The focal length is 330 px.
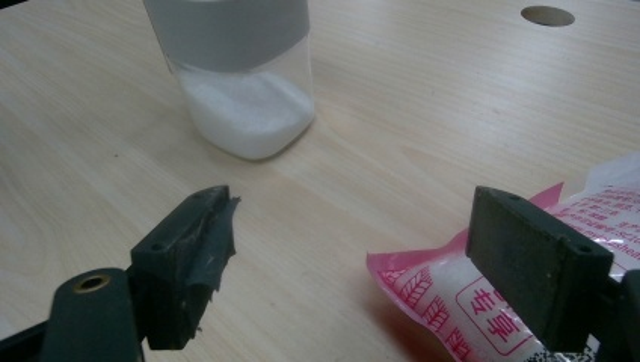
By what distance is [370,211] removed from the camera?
18.8 cm

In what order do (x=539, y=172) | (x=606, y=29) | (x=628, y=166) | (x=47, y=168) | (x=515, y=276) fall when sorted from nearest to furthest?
(x=515, y=276)
(x=628, y=166)
(x=539, y=172)
(x=47, y=168)
(x=606, y=29)

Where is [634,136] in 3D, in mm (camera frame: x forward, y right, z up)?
(216, 210, 31)

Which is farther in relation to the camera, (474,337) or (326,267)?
(326,267)

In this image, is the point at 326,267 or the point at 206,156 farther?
the point at 206,156

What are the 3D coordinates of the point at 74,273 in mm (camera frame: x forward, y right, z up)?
(173, -130, -49)

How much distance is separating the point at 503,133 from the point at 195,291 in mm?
224

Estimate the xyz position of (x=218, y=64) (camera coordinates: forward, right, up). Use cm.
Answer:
(16.1, -5.0, 5.8)

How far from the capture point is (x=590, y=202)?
12.6 cm

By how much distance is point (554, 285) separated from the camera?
0.220 feet

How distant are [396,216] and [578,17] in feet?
1.072

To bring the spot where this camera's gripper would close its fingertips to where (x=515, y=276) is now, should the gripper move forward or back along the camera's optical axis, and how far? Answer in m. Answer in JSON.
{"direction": "back", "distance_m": 0.033}

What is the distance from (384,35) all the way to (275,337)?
0.293m

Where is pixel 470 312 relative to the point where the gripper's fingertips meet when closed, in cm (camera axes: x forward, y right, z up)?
(0.3, 4.5, -3.8)

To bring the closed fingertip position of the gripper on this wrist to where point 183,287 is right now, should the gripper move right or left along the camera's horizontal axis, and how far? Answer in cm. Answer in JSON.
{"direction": "left", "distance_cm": 3.7}

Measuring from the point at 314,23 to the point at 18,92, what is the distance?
11.19 inches

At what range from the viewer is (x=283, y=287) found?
0.162 metres

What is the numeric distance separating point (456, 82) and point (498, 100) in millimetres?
36

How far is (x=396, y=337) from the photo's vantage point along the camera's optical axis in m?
0.144

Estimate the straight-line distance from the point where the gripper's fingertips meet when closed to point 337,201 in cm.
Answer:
8.2

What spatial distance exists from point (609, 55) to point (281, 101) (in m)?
0.295

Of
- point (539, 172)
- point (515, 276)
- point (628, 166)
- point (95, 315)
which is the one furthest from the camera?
point (539, 172)

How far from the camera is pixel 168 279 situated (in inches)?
2.47

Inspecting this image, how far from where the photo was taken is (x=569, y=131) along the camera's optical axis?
222mm

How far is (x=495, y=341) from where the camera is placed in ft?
0.355

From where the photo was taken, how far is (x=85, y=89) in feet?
0.941

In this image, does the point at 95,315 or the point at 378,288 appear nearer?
the point at 95,315
